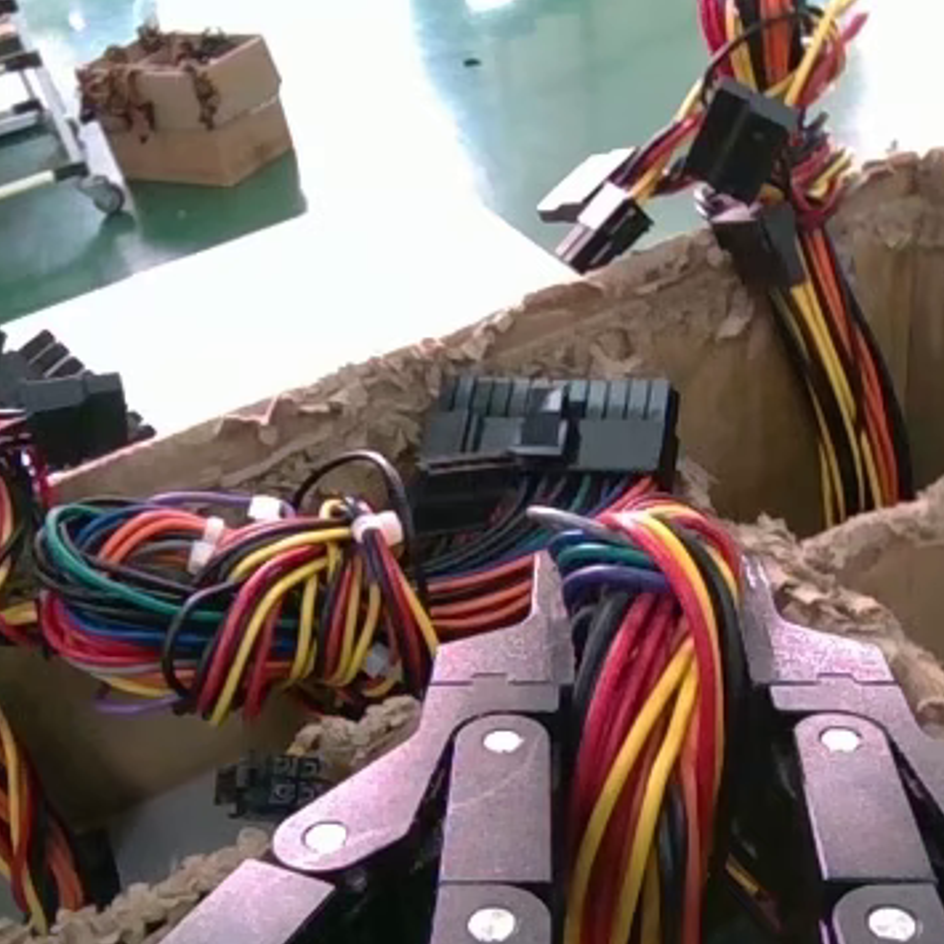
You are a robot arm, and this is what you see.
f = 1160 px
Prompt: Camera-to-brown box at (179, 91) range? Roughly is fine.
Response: 2.7 meters

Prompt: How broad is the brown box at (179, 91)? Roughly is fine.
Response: 0.5 meters

